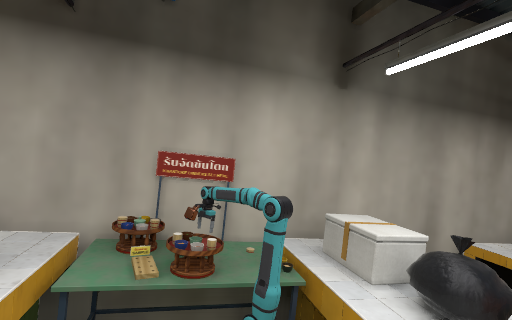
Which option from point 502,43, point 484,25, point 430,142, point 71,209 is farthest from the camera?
point 502,43

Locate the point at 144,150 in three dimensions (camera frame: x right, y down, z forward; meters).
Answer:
(-0.866, -0.074, 2.128)

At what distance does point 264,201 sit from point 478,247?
9.062 ft

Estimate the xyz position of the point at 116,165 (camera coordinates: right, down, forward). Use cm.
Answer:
(-105.9, 4.2, 207.9)

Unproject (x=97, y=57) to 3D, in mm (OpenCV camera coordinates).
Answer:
(-1167, -754, 2016)

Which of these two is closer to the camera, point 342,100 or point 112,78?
point 112,78

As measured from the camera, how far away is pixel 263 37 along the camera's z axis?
235.0 centimetres

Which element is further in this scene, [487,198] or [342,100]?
[487,198]

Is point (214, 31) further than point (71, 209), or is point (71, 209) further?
point (214, 31)

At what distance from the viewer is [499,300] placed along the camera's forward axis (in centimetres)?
113.2

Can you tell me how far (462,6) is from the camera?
148.3cm

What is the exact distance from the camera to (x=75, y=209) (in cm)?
201.6

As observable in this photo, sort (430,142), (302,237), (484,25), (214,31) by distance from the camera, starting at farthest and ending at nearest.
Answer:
1. (430,142)
2. (302,237)
3. (214,31)
4. (484,25)

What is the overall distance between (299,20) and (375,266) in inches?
81.21

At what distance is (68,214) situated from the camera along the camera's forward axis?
2.005 meters

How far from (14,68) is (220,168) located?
1.583 meters

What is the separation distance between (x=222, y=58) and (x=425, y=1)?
6.795ft

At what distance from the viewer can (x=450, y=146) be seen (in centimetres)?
296.0

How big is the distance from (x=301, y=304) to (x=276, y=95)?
175.5cm

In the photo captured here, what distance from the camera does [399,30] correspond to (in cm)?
272.3

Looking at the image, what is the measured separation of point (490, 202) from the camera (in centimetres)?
315.4

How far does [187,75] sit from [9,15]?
121.5 cm

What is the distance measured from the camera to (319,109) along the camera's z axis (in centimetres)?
252.0
